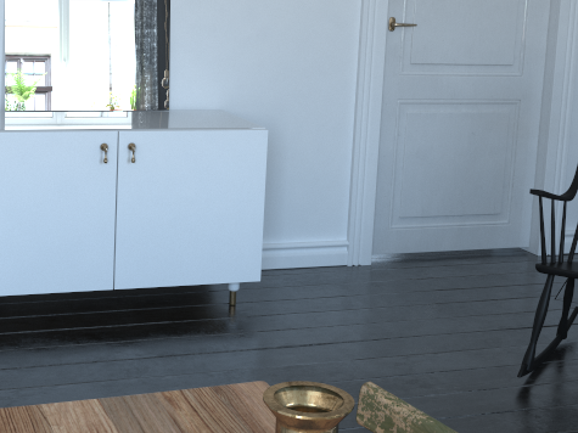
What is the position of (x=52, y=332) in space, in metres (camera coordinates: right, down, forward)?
(-0.87, 0.43, 3.93)

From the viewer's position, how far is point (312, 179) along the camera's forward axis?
16.2ft

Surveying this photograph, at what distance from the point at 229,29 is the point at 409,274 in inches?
54.9

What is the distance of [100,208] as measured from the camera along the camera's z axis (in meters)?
3.98

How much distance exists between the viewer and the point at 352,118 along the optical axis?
4936 mm

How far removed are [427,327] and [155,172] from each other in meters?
1.22

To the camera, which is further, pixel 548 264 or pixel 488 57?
pixel 488 57

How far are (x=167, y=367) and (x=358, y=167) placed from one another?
167cm

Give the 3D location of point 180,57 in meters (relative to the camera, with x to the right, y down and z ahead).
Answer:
(-0.46, -0.68, 4.55)

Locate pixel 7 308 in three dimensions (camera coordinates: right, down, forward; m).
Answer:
(-1.10, 0.36, 4.15)

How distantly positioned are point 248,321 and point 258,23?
1.33 m

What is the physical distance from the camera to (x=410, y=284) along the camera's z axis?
4845 mm

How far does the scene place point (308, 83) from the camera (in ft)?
15.8

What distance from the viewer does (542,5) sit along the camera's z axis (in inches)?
207

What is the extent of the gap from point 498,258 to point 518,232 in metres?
0.22

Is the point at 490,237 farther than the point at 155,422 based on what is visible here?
Yes

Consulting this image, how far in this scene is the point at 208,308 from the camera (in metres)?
4.32

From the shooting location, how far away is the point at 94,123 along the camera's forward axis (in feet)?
27.2

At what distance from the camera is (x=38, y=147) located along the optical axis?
384cm

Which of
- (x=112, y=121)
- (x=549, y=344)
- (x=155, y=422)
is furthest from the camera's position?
(x=112, y=121)

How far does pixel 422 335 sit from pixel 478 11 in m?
1.76

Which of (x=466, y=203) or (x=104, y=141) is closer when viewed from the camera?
(x=104, y=141)

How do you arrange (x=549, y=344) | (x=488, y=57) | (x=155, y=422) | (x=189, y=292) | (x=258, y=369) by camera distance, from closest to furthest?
1. (x=155, y=422)
2. (x=258, y=369)
3. (x=549, y=344)
4. (x=189, y=292)
5. (x=488, y=57)
